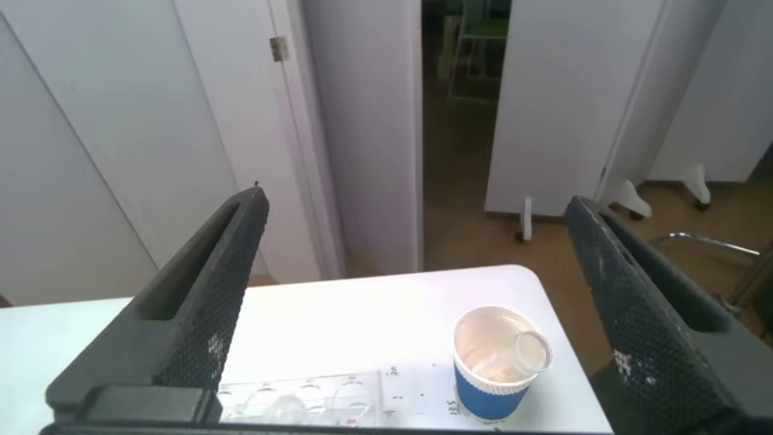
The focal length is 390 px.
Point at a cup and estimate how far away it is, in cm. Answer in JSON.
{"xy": [503, 355], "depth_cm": 32.0}
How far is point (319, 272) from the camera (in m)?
1.142
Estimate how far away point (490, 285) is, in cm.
47.9
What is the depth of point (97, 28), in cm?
93.9
